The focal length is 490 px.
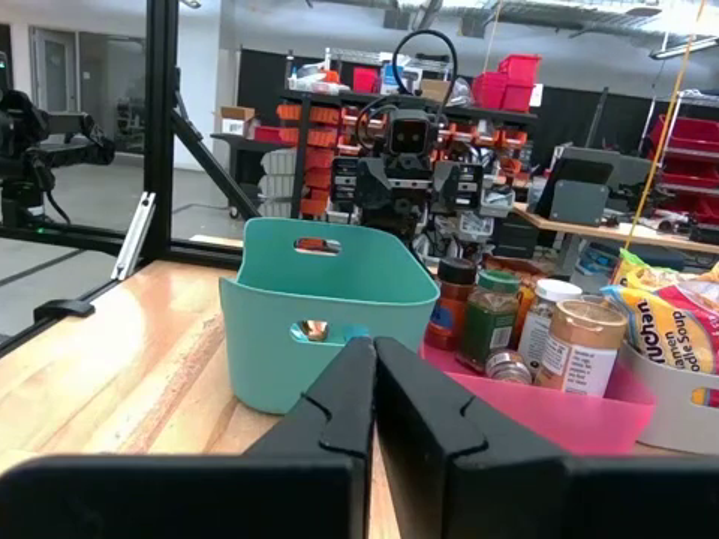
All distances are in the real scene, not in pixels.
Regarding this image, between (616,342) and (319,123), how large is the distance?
2665mm

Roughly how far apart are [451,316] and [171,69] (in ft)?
1.741

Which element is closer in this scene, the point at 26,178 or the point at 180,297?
the point at 180,297

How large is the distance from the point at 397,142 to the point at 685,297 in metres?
0.343

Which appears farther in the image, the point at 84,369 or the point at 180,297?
the point at 180,297

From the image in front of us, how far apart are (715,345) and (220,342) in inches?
18.25

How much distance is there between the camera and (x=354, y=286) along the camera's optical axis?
0.612 m

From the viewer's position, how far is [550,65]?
189.80 inches

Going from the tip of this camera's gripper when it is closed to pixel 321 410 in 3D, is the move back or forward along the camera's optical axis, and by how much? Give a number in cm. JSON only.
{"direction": "back", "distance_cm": 4.1}

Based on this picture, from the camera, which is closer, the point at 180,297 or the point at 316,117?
the point at 180,297

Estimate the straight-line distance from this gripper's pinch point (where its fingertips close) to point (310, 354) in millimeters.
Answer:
280

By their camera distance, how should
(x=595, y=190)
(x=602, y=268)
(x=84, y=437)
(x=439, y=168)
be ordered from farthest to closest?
(x=602, y=268)
(x=595, y=190)
(x=439, y=168)
(x=84, y=437)

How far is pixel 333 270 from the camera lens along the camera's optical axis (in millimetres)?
608

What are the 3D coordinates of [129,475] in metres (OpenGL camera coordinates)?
(-0.016, -0.015, -0.033)

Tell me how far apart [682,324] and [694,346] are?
0.021 m

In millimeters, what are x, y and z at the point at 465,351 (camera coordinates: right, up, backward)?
(119, -93, -560)

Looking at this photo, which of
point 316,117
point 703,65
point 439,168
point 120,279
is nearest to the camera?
point 439,168

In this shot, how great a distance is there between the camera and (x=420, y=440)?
2.75 inches

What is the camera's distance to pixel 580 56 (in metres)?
4.782

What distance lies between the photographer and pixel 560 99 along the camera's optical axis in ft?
15.904

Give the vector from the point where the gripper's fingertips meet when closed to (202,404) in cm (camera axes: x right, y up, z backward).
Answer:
(-14.0, -10.0, -30.3)

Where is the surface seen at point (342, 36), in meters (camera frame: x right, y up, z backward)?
(-0.177, 2.266, -4.692)

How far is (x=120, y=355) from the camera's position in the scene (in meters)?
0.470

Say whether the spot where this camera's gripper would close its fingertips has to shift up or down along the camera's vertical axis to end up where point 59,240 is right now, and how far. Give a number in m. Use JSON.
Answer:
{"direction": "up", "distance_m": 0.068}

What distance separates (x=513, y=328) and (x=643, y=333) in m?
0.140

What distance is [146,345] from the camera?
0.498 meters

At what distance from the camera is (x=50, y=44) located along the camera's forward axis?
15.287 feet
